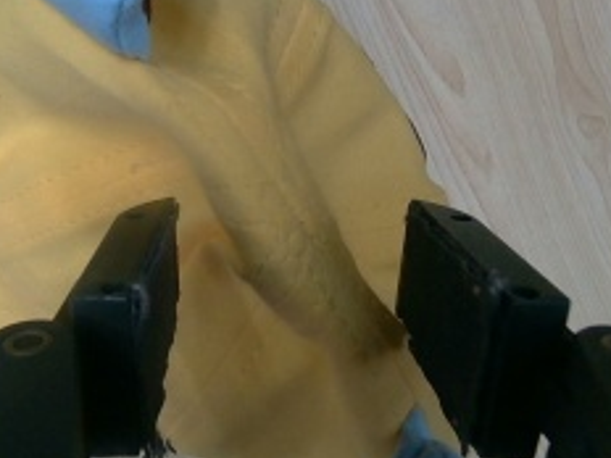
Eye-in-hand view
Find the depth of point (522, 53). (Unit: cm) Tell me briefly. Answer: 26.9 cm or so.
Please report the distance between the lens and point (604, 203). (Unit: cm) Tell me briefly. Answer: Its depth is about 28.7 cm.
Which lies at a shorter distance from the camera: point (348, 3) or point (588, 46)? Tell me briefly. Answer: Point (348, 3) is in front.
